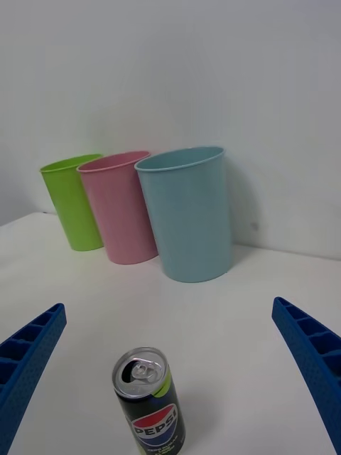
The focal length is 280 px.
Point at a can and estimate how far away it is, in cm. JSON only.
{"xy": [148, 402], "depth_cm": 23.2}
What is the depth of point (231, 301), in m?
0.461
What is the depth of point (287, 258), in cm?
54.2
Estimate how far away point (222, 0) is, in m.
0.436
